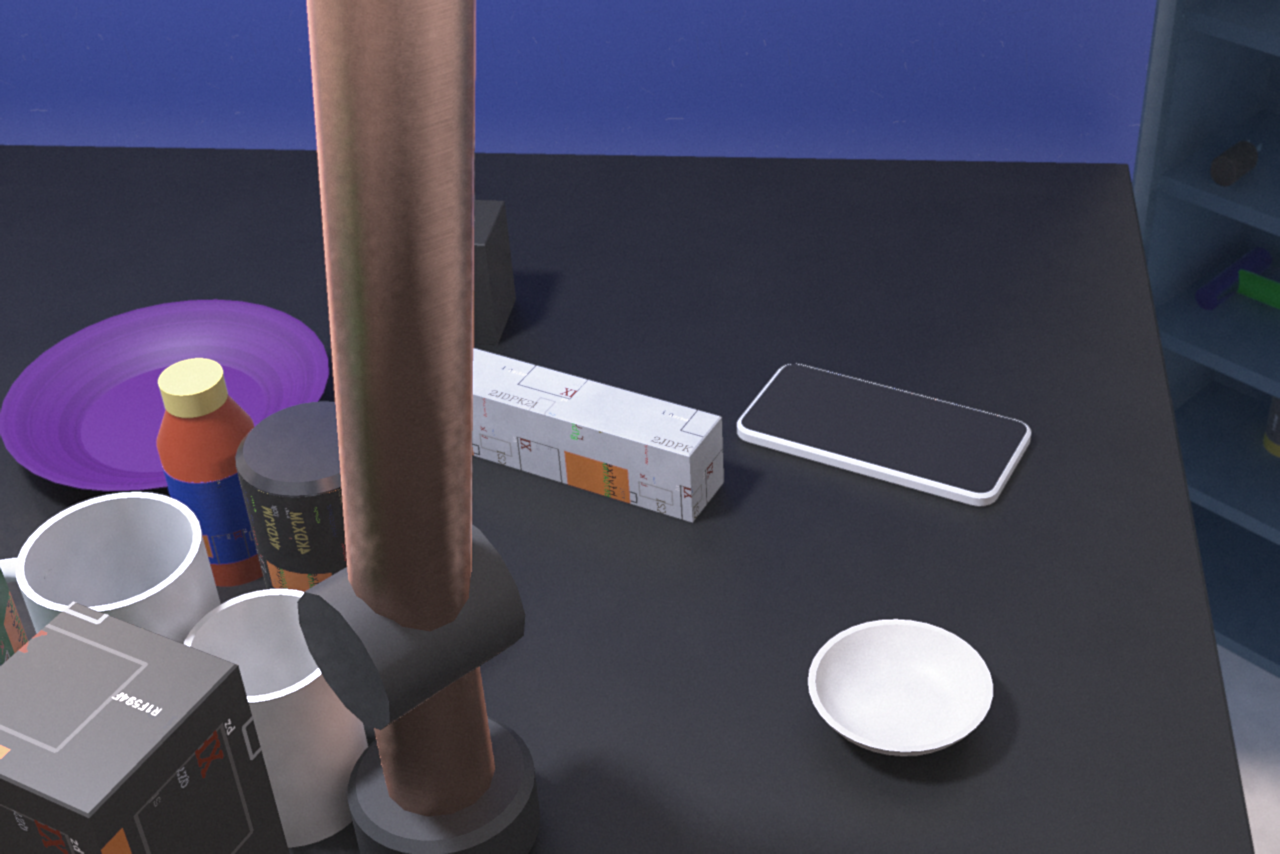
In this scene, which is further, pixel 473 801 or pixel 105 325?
pixel 105 325

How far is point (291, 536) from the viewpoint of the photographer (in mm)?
748

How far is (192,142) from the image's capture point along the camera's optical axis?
1.299m

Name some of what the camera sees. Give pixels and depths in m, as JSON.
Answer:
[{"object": "bottle", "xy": [208, 464], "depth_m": 0.821}, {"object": "phone", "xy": [886, 433], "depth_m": 0.925}]

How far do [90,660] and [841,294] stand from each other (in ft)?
2.018

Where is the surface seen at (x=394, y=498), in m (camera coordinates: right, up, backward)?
(-0.082, -0.024, -0.580)

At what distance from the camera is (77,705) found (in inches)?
20.31

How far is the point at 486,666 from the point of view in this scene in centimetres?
81.2

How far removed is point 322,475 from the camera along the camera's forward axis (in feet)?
2.417

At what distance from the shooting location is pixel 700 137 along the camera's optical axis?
4.065ft

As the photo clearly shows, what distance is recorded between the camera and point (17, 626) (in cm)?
62.6

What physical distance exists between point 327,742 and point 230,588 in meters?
0.182

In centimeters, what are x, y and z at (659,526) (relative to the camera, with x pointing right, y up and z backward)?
(1.0, -5.1, -88.6)

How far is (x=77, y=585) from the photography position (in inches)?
29.74

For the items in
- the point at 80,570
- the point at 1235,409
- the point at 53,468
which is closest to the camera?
the point at 80,570

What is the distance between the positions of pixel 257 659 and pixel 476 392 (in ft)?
0.716

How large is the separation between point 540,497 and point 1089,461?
29.0 centimetres
